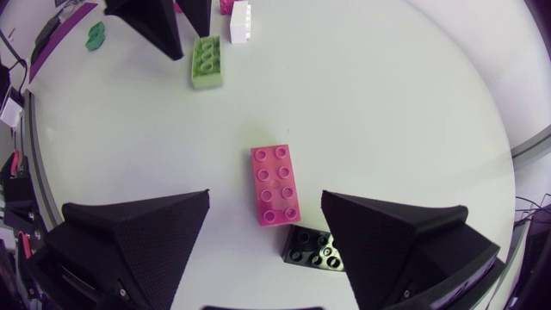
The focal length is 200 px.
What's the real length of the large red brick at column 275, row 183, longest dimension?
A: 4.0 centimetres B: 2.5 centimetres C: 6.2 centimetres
C
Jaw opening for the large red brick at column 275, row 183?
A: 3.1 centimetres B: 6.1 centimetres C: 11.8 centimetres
A
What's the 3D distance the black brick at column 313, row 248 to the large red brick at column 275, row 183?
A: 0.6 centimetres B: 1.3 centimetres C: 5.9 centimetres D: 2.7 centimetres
C
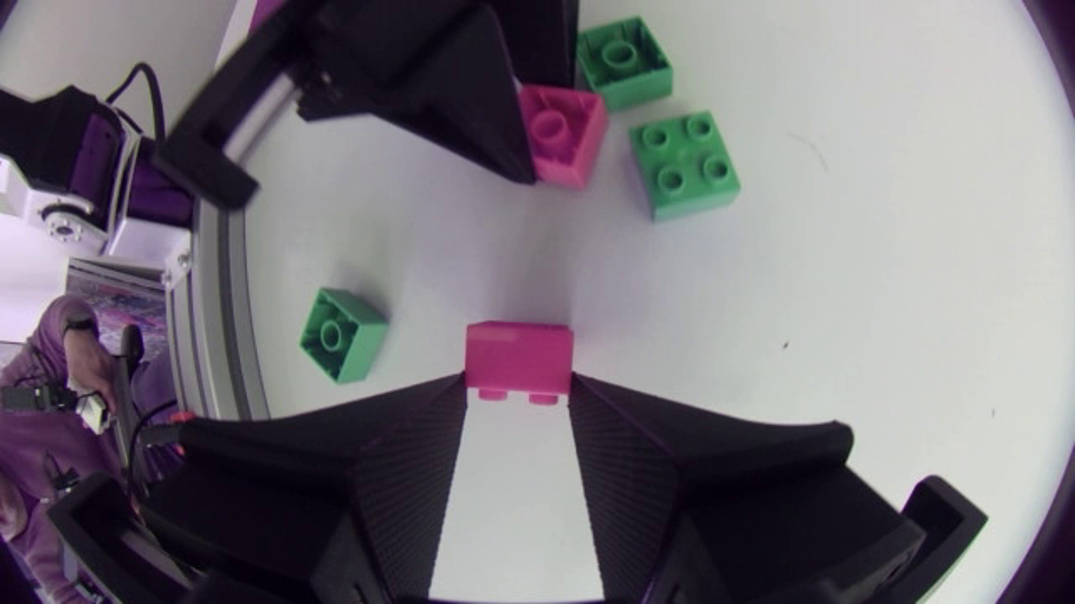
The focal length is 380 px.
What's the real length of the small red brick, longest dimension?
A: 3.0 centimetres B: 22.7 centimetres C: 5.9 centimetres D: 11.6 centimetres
A
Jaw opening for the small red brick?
2.0 centimetres
